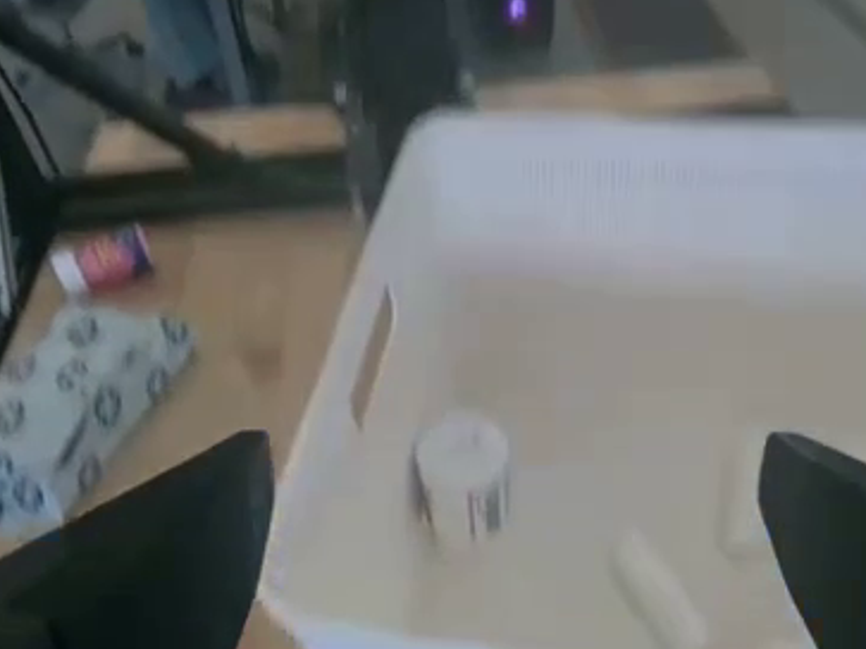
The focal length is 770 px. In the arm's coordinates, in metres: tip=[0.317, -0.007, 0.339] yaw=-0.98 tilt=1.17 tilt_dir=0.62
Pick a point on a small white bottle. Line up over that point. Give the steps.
Small white bottle: pixel (459, 473)
Where the gripper would land: below the picture
Gap right in the picture ≈ -0.018 m
Gap up in the picture ≈ 0.192 m
Picture right, in the arm's axes = (cos(yaw), sin(yaw)) = (cos(-0.98), sin(-0.98)) = (0.557, -0.830)
Picture up, in the arm's axes = (-sin(yaw), cos(yaw)) = (0.830, 0.557)
Move = gap right × picture right + gap up × picture up = -0.018 × (0.557, -0.830) + 0.192 × (0.830, 0.557) = (0.149, 0.122) m
New position = tip + move = (0.317, -0.007) + (0.149, 0.122) = (0.466, 0.115) m
Length of the move = √(0.149² + 0.122²) = 0.193 m
Already lined up (within 0.02 m)? 0.193 ≥ 0.02, so no
